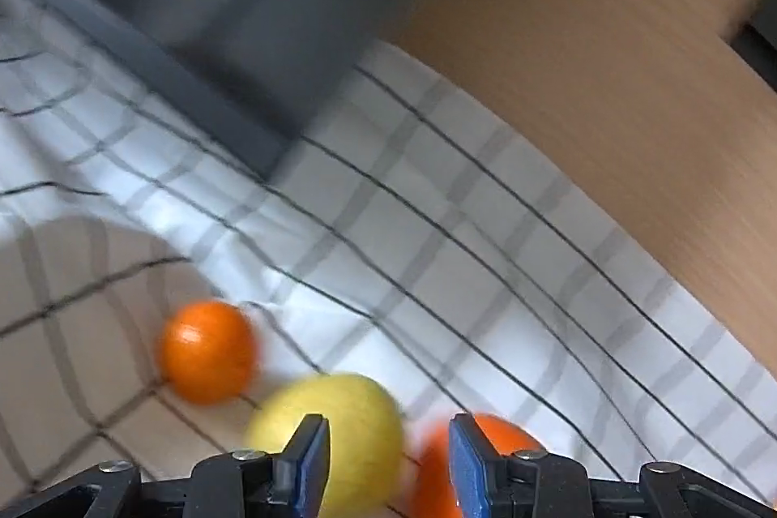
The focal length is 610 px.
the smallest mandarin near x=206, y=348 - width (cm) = 4.1
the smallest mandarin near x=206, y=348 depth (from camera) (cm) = 23.0
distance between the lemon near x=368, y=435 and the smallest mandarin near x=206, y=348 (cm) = 7.2
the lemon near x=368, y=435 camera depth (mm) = 213
